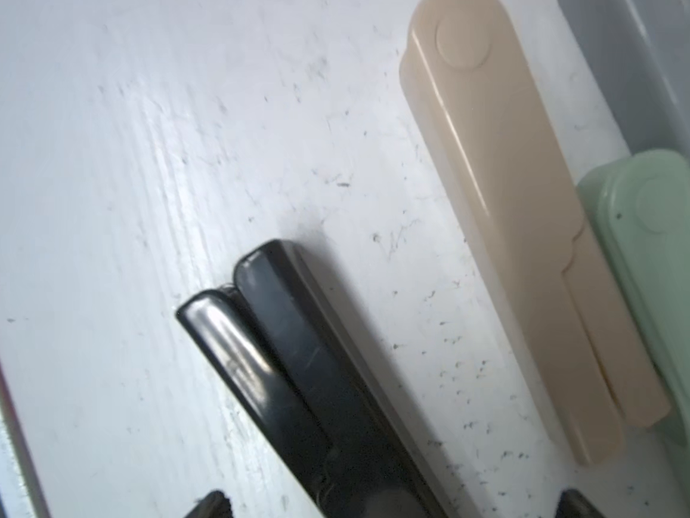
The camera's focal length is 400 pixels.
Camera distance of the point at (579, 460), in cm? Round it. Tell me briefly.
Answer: Looking through the camera, the point at (579, 460) is about 12 cm away.
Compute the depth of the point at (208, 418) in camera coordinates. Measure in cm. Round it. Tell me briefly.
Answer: The camera sees the point at (208, 418) at a depth of 14 cm.
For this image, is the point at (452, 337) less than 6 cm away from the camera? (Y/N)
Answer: N
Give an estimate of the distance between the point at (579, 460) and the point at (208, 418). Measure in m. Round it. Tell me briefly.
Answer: The point at (208, 418) lies at a distance from the point at (579, 460) of about 0.12 m.
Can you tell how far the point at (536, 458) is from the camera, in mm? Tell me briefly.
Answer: The depth of the point at (536, 458) is 140 mm.
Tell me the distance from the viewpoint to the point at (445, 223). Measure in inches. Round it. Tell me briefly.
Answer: The point at (445, 223) appears at a camera distance of 5 in.
